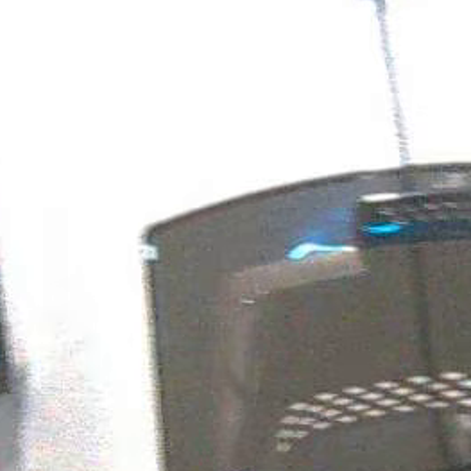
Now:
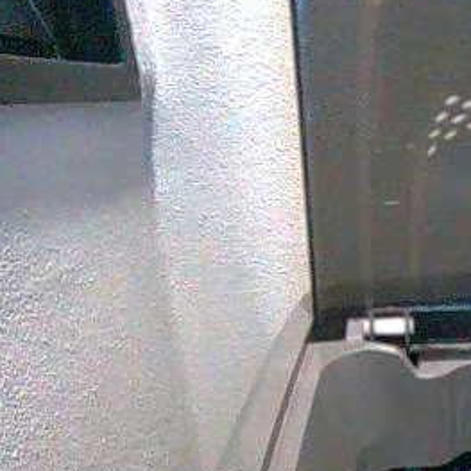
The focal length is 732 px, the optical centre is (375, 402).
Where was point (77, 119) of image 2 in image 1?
out of view
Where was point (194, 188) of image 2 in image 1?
[62, 465]
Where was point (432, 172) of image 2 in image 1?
[288, 466]
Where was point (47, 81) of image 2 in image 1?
out of view
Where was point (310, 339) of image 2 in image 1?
out of view
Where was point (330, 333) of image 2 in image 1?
out of view
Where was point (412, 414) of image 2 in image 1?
out of view
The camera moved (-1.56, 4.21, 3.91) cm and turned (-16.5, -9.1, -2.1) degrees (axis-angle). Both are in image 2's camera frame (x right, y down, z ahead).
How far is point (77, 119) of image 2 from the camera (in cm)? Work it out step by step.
Same point in image 1: out of view, so can't triangulate
Depth by eye ≈ 49.3 cm
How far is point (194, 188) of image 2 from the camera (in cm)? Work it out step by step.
Same point in image 1: (62, 465)
Lens distortion: small
Without the rotation = (62, 465) rotated by (16.5, 9.1, 2.1) degrees = (190, 245)
Parallax in y = 245 − 188 = 57 px
Pixels from centre = 245 − 402 = -157 px
Depth = (focal length × move down − pixels from centre × move ahead) / parallax = (732 × 4.21 − (-157) × 3.91) / 57 = (3081.72 − (-613.87)) / 57 = 3695.59 / 57 = 64.8 cm
